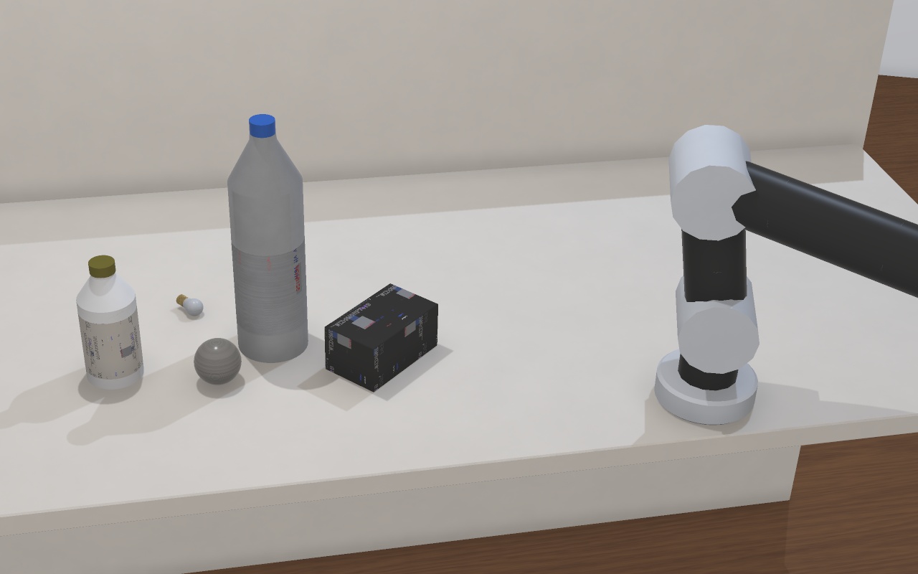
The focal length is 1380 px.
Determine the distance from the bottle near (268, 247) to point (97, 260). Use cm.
20 cm.
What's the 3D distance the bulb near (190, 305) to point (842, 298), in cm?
87 cm.
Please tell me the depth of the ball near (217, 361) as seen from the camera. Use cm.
163 cm.
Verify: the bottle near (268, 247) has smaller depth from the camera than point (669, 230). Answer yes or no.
Yes.
